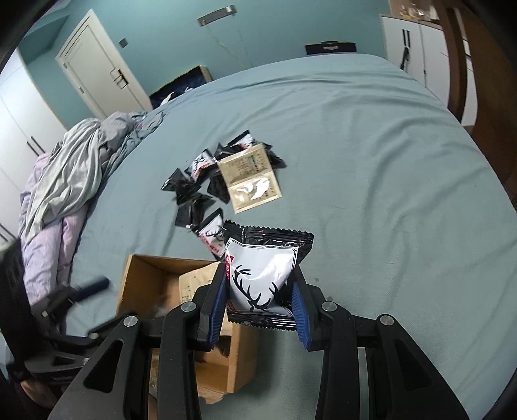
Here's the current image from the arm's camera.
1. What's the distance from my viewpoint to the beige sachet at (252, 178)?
Roughly 31.4 centimetres.
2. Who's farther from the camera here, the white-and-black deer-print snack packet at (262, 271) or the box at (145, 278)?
the box
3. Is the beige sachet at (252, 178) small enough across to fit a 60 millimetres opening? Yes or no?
no
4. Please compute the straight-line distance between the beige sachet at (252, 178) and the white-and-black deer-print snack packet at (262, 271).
I get 23.4 centimetres.
